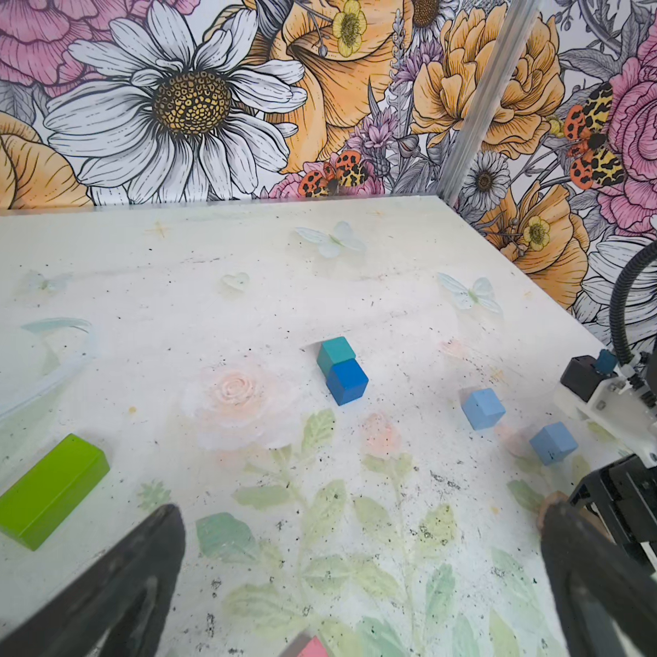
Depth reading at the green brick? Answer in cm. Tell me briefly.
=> In camera coordinates, the green brick has a depth of 24.7 cm.
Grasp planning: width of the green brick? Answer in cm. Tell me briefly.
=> The real width of the green brick is roughly 3.9 cm.
